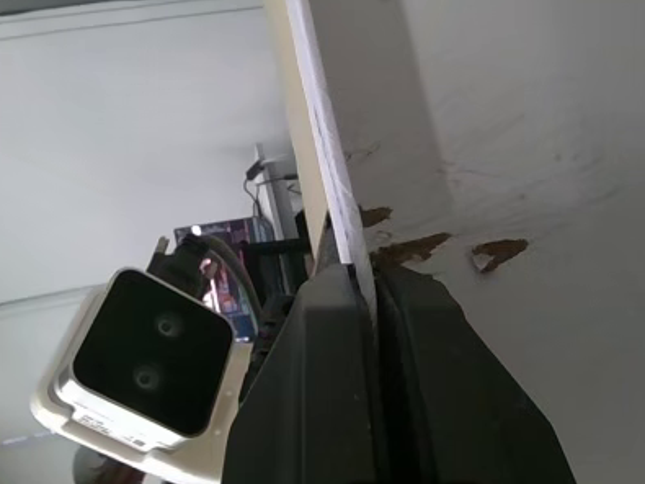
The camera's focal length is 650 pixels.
<question>Do you think the spot at (373, 110) or the spot at (204, 383) is closer to the camera? Tell me briefly.</question>
<answer>Closer: the spot at (373, 110)</answer>
<question>Need depth of the spot at (428, 2) from the camera. Answer in a sentence.</question>
<answer>The camera is 14.2 cm from the spot at (428, 2).</answer>
<question>Taking 4 cm as the threshold, is the spot at (329, 394) beyond it from the camera? (yes/no)</question>
<answer>yes</answer>
<question>How far into the scene is the spot at (242, 458), counting from the camera? Answer in a sentence.</question>
<answer>The depth is 6.5 cm.</answer>
<question>What distance separates the spot at (626, 195) from the camera? Tell me briefly.</question>
<answer>Estimated at 14.0 cm.</answer>
<question>For this image, determine the depth of the spot at (80, 319). Answer in a sentence.</question>
<answer>I'd estimate 20.4 cm.</answer>
